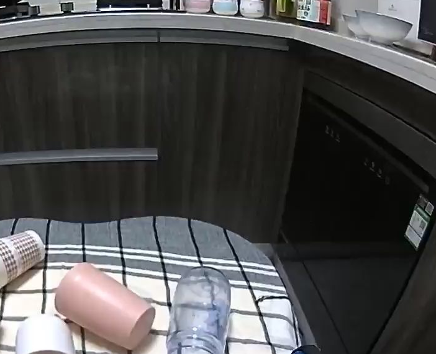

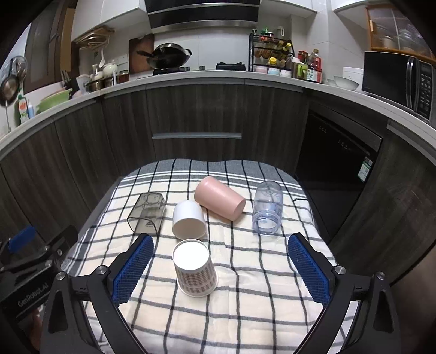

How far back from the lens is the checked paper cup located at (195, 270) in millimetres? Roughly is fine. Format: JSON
{"result_mm": 196}
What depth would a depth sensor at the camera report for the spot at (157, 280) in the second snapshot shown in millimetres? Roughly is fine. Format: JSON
{"result_mm": 259}
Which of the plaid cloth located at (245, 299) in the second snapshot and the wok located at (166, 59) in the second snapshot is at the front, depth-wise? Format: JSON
{"result": "plaid cloth"}
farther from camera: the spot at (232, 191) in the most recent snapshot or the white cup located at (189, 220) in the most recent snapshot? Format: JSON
{"result": "spot at (232, 191) in the most recent snapshot"}
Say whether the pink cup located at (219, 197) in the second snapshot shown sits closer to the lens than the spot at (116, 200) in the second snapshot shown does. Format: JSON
{"result": true}
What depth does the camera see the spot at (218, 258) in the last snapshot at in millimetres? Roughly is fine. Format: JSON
{"result_mm": 307}
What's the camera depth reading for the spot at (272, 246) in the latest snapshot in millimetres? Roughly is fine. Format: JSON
{"result_mm": 329}
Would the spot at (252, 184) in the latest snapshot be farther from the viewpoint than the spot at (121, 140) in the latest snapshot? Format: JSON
{"result": false}
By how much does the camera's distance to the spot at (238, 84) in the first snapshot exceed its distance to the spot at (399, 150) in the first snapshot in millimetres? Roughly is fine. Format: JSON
{"result_mm": 416}
